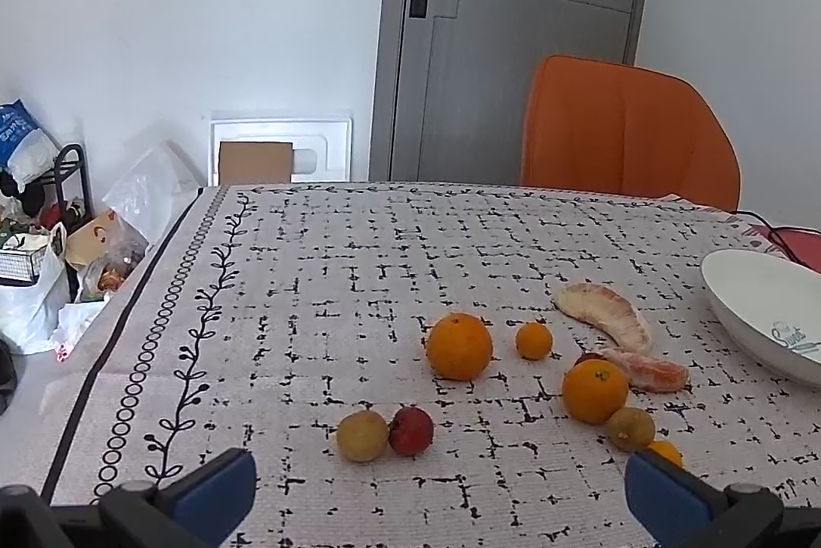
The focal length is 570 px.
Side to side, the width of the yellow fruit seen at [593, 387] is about 39 mm.
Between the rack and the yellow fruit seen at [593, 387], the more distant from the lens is the rack.
